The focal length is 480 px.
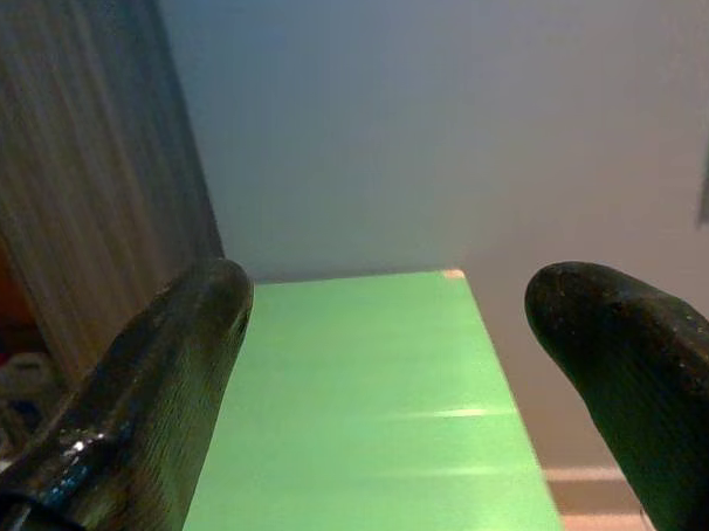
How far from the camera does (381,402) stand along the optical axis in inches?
17.48

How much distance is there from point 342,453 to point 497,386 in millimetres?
158

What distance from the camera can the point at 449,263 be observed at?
27.01 inches

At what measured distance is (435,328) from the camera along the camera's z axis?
54.5cm

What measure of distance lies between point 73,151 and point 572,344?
938 millimetres

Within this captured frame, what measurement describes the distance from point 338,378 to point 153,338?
1.401ft

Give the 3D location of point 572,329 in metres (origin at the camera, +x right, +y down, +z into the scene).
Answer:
(0.040, 0.012, 0.086)

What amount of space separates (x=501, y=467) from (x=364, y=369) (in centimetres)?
16.9

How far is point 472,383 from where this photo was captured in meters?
0.454

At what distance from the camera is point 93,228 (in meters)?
0.881

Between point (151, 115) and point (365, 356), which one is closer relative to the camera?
point (365, 356)

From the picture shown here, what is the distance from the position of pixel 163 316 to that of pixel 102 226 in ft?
3.012

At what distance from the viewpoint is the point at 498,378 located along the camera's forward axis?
45.5 cm

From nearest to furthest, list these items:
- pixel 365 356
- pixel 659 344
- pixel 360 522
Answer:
pixel 659 344
pixel 360 522
pixel 365 356

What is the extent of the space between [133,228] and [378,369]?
60.2 cm

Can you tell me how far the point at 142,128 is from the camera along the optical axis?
80.0cm

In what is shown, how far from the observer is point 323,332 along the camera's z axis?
1.852 ft

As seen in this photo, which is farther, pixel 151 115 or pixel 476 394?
pixel 151 115

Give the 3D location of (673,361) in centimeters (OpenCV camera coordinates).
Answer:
(4.3, 1.3, 6.4)

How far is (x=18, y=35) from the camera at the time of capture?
0.764 metres

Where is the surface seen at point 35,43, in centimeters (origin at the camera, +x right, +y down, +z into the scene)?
(-52.0, -36.1, 76.6)

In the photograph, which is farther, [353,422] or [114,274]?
[114,274]

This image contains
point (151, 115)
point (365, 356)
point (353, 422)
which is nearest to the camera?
point (353, 422)
